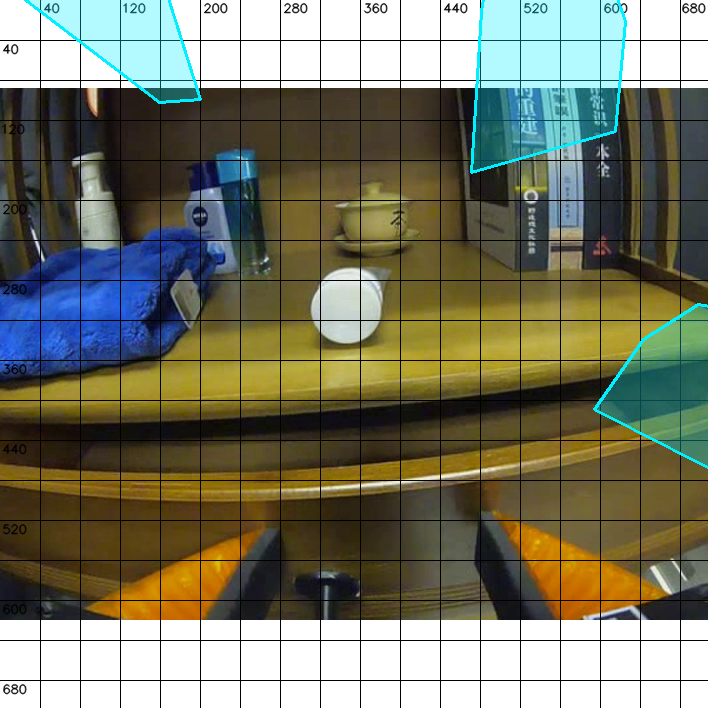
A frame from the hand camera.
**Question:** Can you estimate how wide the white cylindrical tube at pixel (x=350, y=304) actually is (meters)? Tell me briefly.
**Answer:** 0.038 m or so.

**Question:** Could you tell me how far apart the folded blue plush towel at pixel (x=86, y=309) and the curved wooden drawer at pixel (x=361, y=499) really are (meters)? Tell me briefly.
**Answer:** Roughly 0.211 m in a straight line.

